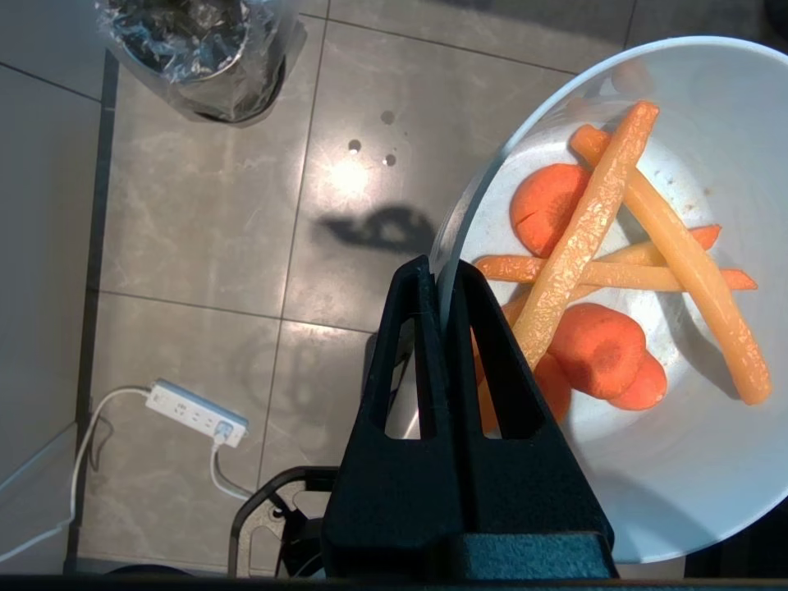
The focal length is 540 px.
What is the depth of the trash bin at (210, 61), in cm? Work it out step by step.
Actual span ≈ 24.6 cm
Edges: (119, 61), (286, 61)
Apparent span = 286 - 119 = 167 px
Depth = focal length × actual span / apparent span = 540 × 24.6 / 167 = 79.5 cm
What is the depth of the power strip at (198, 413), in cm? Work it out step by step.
Actual span ≈ 20.8 cm
Edges: (151, 390), (243, 435)
Apparent span = √((243 - 151)² + (435 - 390)²) = 102 px
Depth = focal length × actual span / apparent span = 540 × 20.8 / 102 = 110.1 cm
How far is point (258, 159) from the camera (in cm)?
104.7
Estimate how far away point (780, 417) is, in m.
0.151
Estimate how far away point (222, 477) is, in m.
1.171
